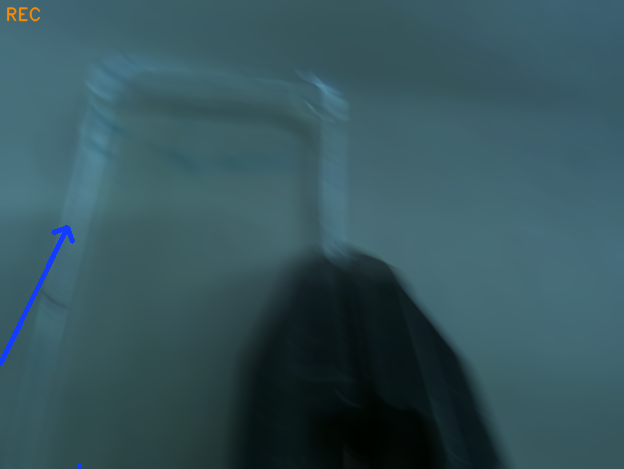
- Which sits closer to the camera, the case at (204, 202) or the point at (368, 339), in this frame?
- the point at (368, 339)
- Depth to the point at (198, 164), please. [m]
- 0.109 metres
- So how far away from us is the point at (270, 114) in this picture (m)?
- 0.116 metres
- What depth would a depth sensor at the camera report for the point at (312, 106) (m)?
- 0.118 metres
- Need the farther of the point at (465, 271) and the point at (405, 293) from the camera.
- the point at (465, 271)
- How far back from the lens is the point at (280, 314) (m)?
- 0.073 metres
